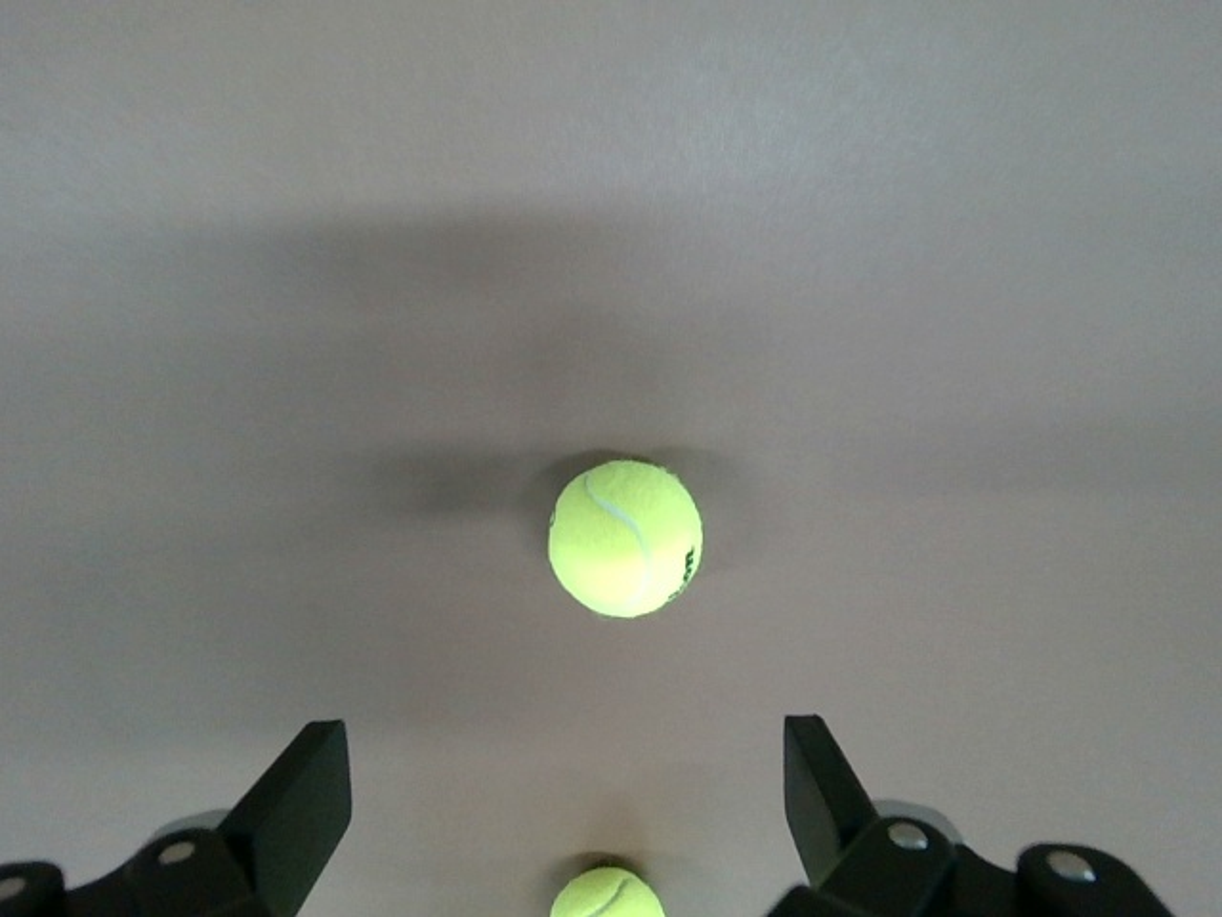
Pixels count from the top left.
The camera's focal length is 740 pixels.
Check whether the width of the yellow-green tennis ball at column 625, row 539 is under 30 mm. no
